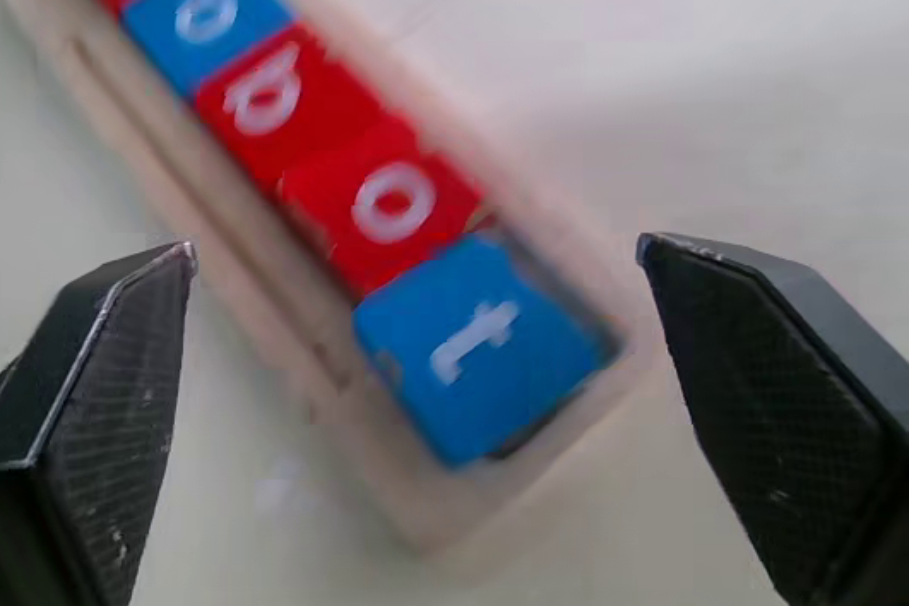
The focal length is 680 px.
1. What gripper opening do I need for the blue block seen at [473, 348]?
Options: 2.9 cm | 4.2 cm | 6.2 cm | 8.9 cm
2.9 cm
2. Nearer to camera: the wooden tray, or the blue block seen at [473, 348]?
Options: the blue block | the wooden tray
the blue block
